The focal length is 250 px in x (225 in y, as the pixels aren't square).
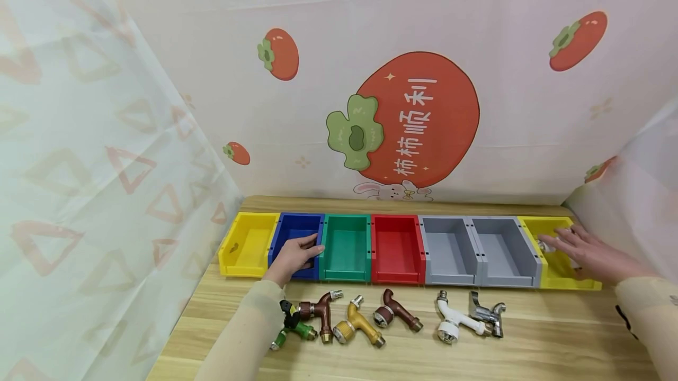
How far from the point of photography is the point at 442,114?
1.743 feet

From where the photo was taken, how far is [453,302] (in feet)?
1.801

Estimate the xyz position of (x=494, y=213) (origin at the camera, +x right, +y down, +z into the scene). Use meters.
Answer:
(0.411, 0.070, 0.688)

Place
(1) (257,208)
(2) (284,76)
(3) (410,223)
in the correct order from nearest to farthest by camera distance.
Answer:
1. (2) (284,76)
2. (3) (410,223)
3. (1) (257,208)

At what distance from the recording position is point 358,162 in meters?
0.665

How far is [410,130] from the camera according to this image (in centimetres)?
57.8

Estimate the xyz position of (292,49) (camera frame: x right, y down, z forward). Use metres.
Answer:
(-0.093, -0.277, 0.441)

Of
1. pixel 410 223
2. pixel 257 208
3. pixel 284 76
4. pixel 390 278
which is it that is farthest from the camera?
pixel 257 208

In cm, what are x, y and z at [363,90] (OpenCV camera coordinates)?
(3.6, -22.8, 50.8)

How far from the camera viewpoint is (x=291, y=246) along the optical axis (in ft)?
1.821

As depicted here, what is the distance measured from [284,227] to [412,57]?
0.518 meters

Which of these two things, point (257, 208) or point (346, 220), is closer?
point (346, 220)

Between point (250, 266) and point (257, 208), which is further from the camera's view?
point (257, 208)

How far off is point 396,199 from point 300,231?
1.024 feet

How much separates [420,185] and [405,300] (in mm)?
334

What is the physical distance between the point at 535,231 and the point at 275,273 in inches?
23.78

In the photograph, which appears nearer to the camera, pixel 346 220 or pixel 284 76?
pixel 284 76

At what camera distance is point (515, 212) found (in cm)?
69.8

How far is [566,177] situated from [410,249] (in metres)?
0.448

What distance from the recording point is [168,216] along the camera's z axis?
1.807 feet

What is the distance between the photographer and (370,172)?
27.85 inches

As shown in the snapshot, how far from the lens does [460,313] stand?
527 mm

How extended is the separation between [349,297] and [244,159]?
48.5 cm
